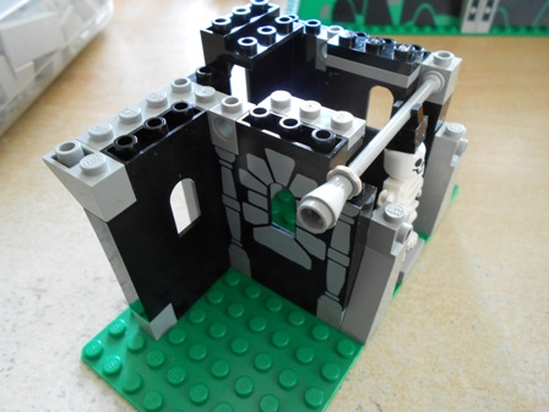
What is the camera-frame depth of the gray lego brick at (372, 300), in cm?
10.9
